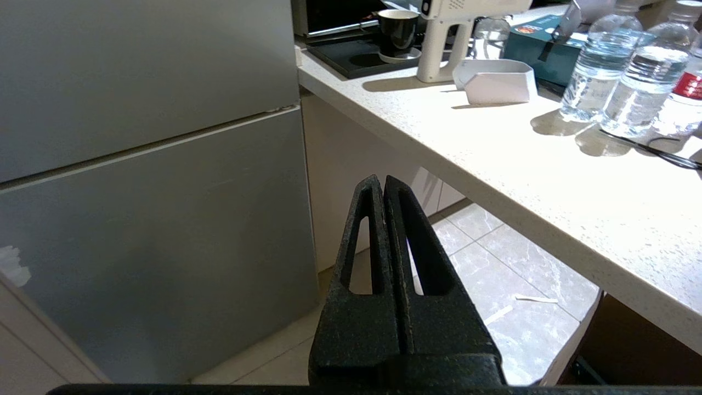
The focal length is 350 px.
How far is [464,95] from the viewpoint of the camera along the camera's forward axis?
70.2 cm

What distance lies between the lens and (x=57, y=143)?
1.991ft

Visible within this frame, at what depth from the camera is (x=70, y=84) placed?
0.556m

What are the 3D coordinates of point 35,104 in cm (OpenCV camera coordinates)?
(-51.2, -15.2, 56.4)

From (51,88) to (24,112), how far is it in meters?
0.069

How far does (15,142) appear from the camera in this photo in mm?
592

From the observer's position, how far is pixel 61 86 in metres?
0.555

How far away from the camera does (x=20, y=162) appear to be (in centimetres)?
61.2

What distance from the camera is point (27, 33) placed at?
50.4cm

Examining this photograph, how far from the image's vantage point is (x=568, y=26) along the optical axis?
0.750 meters

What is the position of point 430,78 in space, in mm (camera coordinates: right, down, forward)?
(165, -258, 752)

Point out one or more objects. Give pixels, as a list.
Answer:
- counter [549,181]

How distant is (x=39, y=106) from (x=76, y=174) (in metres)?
0.132
